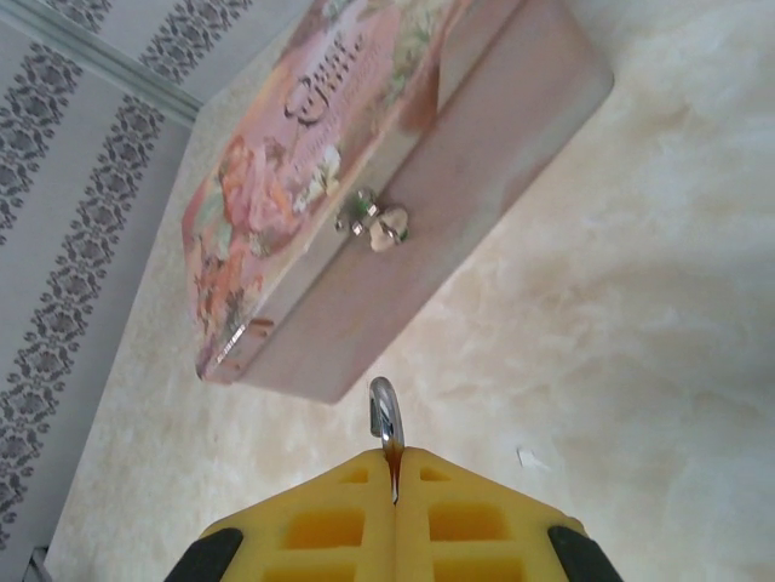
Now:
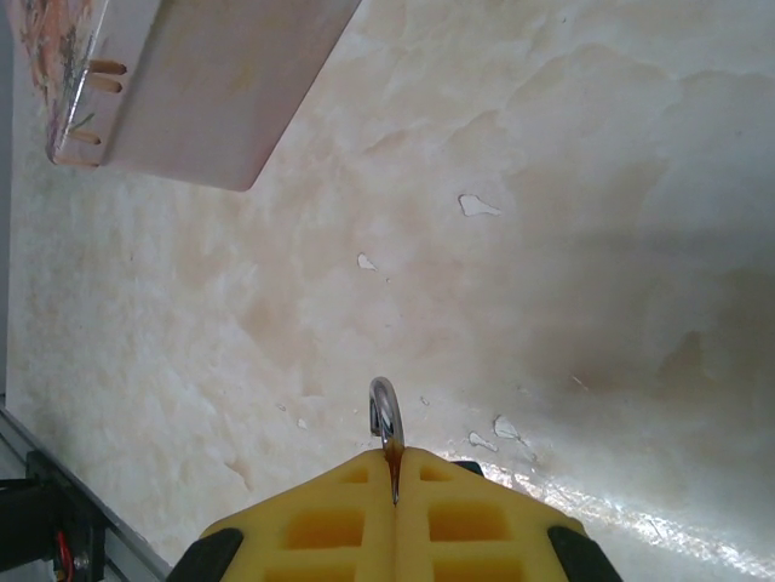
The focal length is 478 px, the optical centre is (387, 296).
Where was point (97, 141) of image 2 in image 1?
[237, 367]
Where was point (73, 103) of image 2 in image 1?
[230, 342]
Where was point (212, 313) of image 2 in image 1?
hidden
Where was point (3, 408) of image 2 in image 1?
[40, 563]
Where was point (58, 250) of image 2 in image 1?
[146, 416]
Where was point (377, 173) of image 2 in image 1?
[449, 415]
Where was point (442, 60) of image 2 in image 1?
[507, 337]
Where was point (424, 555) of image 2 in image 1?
on the gripper
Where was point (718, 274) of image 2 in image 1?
[740, 563]
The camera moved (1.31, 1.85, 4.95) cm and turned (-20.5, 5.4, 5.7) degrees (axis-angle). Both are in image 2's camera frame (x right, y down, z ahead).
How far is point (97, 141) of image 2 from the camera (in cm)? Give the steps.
Match in image 1: (237, 367)
Lens distortion: small
Without the rotation = (237, 367) rotated by (20.5, -5.4, -5.7) degrees = (184, 211)
Shift in x = 184 - 97 = 87 px
Pixels from centre = 184 - 387 = -203 px
Depth = (focal length × move right - pixels from centre × move ahead) / shift = (478 × 1.31 - (-203) × 4.95) / 87 = (626.18 - (-1004.85)) / 87 = 1631.03 / 87 = 18.7 cm
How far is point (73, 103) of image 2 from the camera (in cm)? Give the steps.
Match in image 1: (230, 342)
Lens distortion: small
Without the rotation = (230, 342) rotated by (20.5, -5.4, -5.7) degrees = (170, 186)
Shift in x = 170 - 73 = 97 px
Pixels from centre = 170 - 387 = -217 px
Depth = (focal length × move right - pixels from centre × move ahead) / shift = (478 × 1.31 - (-217) × 4.95) / 97 = (626.18 - (-1074.15)) / 97 = 1700.33 / 97 = 17.5 cm
